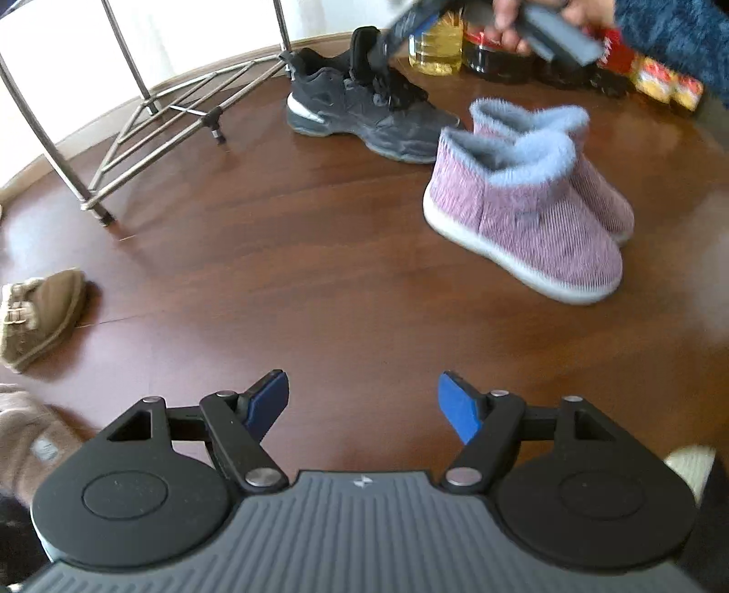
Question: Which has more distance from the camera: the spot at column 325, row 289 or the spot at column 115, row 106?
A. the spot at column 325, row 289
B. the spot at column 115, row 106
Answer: B. the spot at column 115, row 106

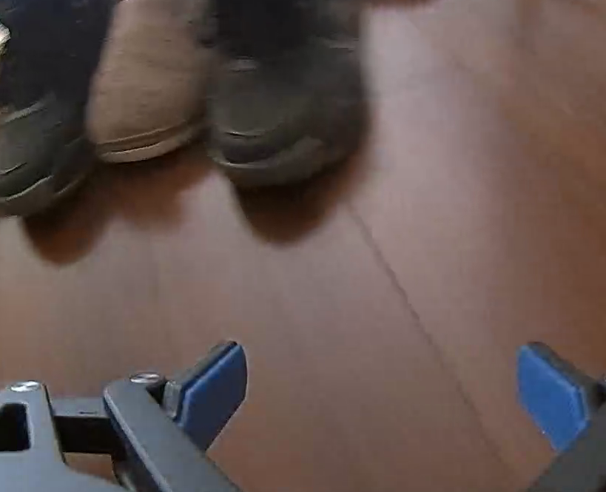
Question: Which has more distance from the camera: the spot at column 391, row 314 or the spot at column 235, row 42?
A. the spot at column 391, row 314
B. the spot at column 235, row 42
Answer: B. the spot at column 235, row 42

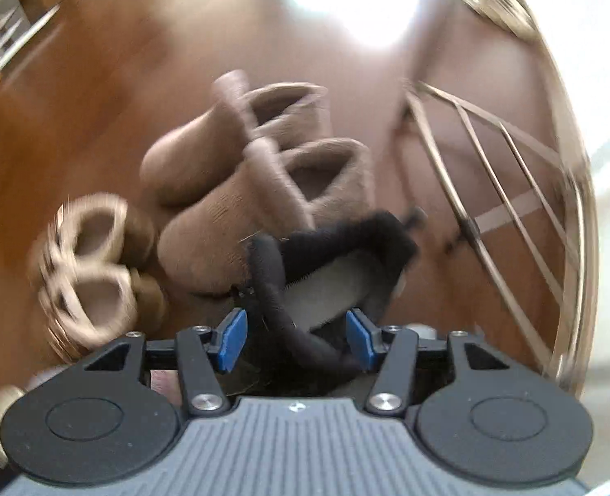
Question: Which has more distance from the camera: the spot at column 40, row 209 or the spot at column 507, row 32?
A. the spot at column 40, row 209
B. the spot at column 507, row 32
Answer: B. the spot at column 507, row 32

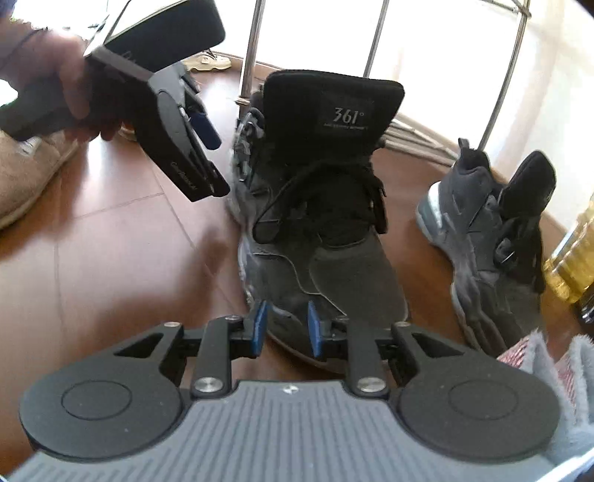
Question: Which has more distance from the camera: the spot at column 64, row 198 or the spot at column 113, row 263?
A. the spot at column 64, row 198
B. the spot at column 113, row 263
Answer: A. the spot at column 64, row 198

